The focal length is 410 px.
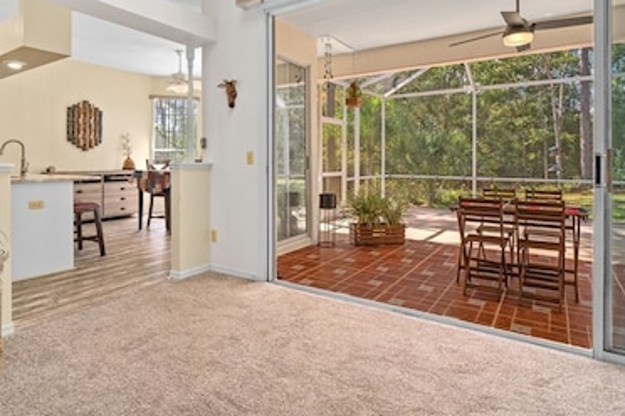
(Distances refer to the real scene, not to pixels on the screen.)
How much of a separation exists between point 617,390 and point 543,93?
19.1ft

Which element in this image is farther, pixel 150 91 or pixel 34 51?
pixel 150 91

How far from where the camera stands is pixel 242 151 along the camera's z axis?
380 cm

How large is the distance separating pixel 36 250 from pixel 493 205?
4.20m

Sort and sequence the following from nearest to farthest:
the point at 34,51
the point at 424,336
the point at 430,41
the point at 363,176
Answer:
the point at 424,336, the point at 34,51, the point at 430,41, the point at 363,176

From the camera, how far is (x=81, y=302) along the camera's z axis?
10.9 ft

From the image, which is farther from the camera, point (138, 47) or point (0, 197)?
point (138, 47)

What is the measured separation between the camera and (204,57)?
3.96m

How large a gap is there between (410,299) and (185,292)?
184 cm

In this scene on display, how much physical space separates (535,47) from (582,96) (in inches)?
66.9

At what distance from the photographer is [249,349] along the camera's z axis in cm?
249

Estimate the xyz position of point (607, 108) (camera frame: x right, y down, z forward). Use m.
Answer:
(1.68, -0.58, 2.21)

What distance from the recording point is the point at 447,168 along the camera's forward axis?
25.1 ft

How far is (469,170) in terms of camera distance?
736cm

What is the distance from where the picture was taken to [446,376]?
86.1 inches

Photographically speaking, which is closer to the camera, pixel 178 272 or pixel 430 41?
pixel 178 272

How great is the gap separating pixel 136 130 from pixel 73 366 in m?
7.08

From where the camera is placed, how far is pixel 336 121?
6.48m

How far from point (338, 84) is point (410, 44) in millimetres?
1501

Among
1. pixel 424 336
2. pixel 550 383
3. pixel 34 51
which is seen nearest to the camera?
pixel 550 383

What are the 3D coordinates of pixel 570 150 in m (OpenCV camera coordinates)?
(4.28, -1.00, 6.55)

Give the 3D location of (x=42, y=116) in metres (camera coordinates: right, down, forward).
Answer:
(-4.58, -1.61, 6.88)

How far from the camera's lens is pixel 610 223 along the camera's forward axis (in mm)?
2317
